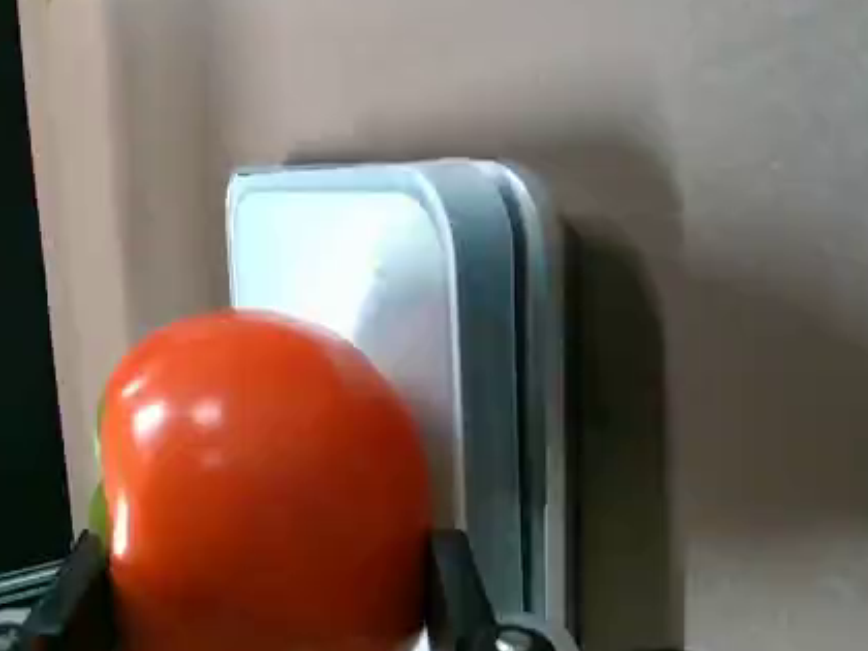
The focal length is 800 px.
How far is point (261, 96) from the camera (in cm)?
34.1
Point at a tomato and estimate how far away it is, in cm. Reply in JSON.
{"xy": [263, 459], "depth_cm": 12.5}
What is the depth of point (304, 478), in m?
0.12
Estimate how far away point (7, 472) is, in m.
1.32
